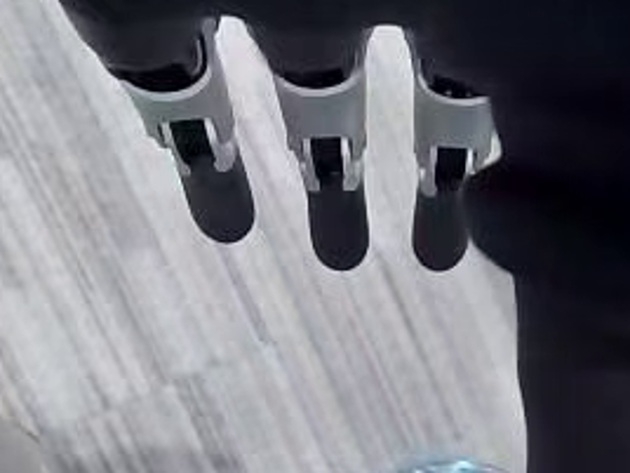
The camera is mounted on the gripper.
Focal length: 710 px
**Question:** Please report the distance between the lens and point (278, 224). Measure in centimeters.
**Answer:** 66.6 centimeters

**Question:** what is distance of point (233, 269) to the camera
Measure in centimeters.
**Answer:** 64.2 centimeters

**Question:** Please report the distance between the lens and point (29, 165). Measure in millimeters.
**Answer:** 616 millimeters

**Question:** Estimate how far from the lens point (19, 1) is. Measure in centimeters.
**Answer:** 64.9 centimeters

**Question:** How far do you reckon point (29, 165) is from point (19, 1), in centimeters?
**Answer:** 13.0 centimeters

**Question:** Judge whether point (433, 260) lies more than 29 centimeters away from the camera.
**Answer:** nope

